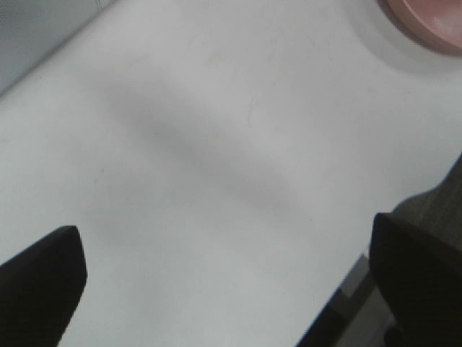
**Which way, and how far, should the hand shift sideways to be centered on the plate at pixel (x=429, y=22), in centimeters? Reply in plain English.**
Lining my fingers up with the plate at pixel (x=429, y=22) takes a sideways move of 21.6 centimeters to the right.

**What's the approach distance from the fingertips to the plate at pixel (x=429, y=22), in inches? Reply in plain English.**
The approach-axis offset between the TCP and the plate at pixel (x=429, y=22) is 11.9 inches.

